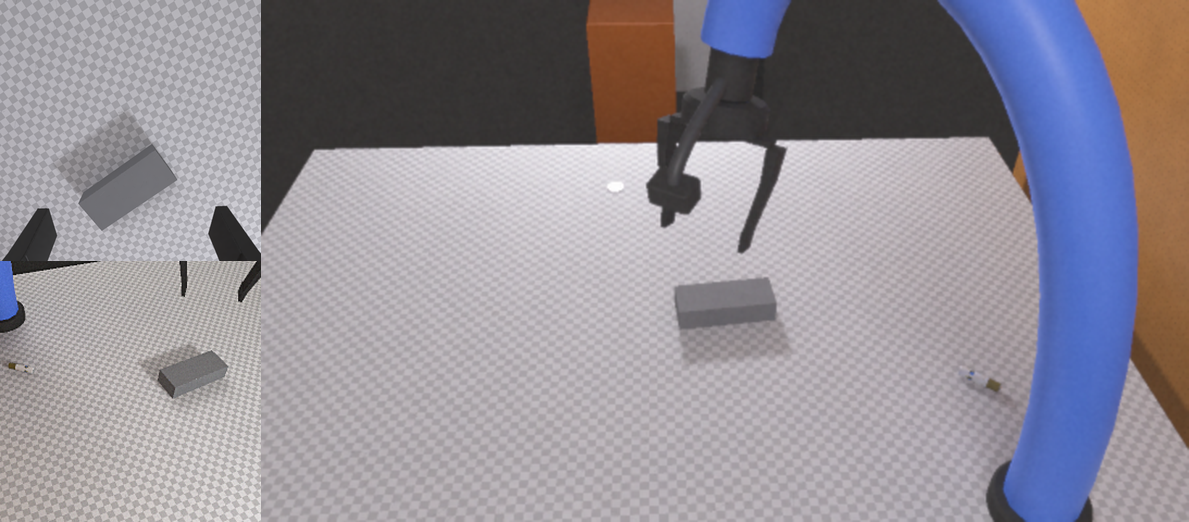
The spot at pixel [63, 10] sits 20.2 centimetres from the camera.
The range from the camera to the block near [127, 188] is 21.0 centimetres.
The spot at pixel [32, 51] has a depth from the camera of 20.9 centimetres.
